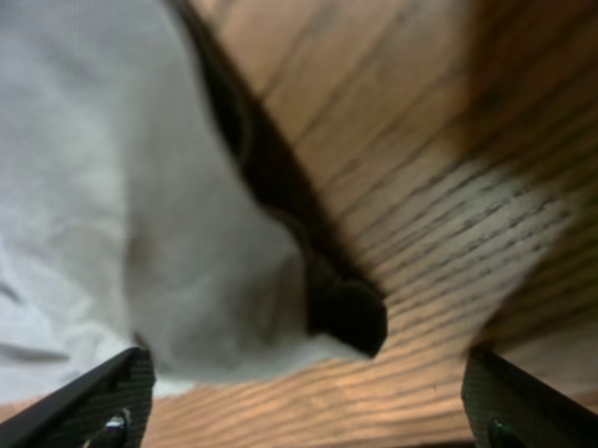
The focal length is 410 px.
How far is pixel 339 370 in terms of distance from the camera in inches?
4.74

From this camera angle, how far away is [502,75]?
1.91 inches

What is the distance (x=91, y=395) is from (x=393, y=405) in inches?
3.64

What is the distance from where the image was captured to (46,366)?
17.8 centimetres

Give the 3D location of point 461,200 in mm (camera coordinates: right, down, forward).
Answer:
(26, -4, 64)

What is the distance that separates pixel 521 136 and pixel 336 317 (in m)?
0.056

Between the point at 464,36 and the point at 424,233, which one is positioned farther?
the point at 424,233

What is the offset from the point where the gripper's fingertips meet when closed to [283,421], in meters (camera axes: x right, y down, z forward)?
(-0.008, 0.049, 0.075)

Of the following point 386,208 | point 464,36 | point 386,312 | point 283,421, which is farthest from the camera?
point 283,421

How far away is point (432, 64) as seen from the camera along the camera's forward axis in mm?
50

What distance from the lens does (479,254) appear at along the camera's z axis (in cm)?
7.1

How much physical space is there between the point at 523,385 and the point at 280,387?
0.090 metres

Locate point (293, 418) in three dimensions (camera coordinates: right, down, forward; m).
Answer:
(-0.002, 0.079, 0.164)

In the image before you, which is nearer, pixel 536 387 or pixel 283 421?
pixel 536 387

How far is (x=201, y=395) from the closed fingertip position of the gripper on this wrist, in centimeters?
10.0

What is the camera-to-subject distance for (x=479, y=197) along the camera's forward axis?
0.062 metres

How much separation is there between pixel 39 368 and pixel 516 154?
20.9 centimetres

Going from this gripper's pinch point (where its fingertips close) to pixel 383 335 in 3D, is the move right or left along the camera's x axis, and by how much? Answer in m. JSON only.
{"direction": "right", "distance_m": 0.018}

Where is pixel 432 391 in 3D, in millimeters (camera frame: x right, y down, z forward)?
(38, 48, 114)

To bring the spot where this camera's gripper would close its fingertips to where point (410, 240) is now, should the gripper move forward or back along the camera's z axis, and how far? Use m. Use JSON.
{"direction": "back", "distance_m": 0.022}

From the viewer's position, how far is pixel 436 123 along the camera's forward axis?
0.055 metres

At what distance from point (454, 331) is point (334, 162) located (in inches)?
2.02

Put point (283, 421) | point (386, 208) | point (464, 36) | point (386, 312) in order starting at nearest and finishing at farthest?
point (464, 36) < point (386, 208) < point (386, 312) < point (283, 421)

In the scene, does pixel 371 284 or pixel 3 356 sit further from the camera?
pixel 3 356

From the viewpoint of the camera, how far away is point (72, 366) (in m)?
0.167

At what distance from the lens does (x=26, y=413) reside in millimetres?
63
